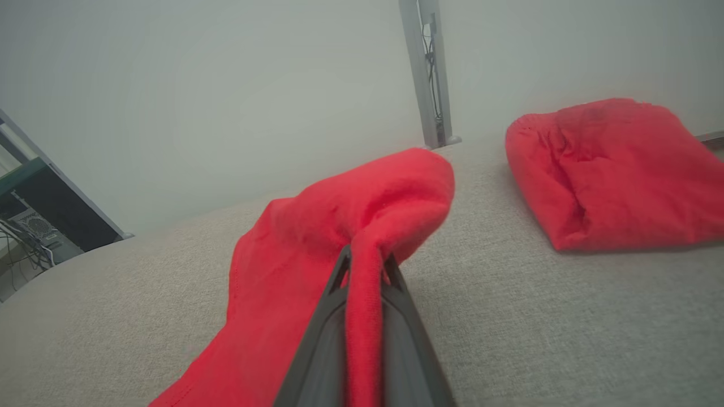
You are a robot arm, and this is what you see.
Looking through the camera, the spot at <615, 276> is about 0.19 meters away.
Looking through the camera, the spot at <453, 306> is about 0.20 meters away.
Looking through the camera, the spot at <208, 306> is about 0.28 meters away.
Looking through the camera, the spot at <642, 245> is about 0.19 meters away.
Looking through the camera, the spot at <237, 228> is about 0.40 meters away.
